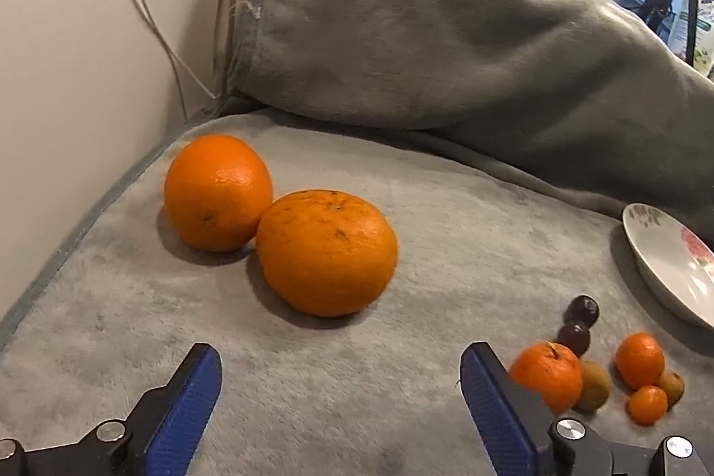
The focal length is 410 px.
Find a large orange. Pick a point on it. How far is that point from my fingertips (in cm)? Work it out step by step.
Where the fingertips would meet: at (341, 347), depth ≈ 13.1 cm
Large orange: at (326, 248), depth ≈ 18.5 cm
Forward = object depth - fingertip depth = 18.5 - 13.1 = 5.4 cm
Right of the fingertips ≈ -0.7 cm
Down from the fingertips ≈ -3.2 cm
Distance = √(forward² + right² + down²) = √(5.4² + (-0.7)² + (-3.2)²) = 6.3 cm
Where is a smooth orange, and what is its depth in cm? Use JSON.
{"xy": [546, 368], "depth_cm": 17.3}
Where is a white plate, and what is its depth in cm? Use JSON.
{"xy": [681, 269], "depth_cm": 31.8}
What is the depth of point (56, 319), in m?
0.164
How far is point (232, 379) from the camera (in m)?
0.168
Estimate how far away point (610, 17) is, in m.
0.275
